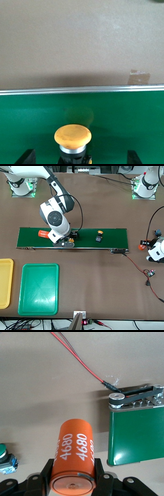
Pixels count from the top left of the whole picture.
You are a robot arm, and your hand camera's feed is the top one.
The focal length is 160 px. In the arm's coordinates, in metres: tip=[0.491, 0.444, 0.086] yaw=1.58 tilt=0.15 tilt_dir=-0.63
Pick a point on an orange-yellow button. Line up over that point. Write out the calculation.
Orange-yellow button: pixel (73, 137)
Going straight down, the gripper lands at: (83, 152)
Gap right in the image ≈ -0.010 m
Gap up in the image ≈ 0.018 m
Image right, in the arm's axes = (cos(yaw), sin(yaw)) = (cos(1.58), sin(1.58)) = (-0.009, 1.000)
Image up, in the arm's axes = (-sin(yaw), cos(yaw)) = (-1.000, -0.009)
Move = gap right × image right + gap up × image up = -0.010 × (-0.009, 1.000) + 0.018 × (-1.000, -0.009) = (-0.018, -0.010) m
Goal = tip + move = (0.491, 0.444) + (-0.018, -0.010) = (0.473, 0.434) m
Length of the move = √((-0.018)² + (-0.010)²) = 0.021 m
Lined up before moving (within 0.02 m)? 0.021 ≥ 0.02, so no
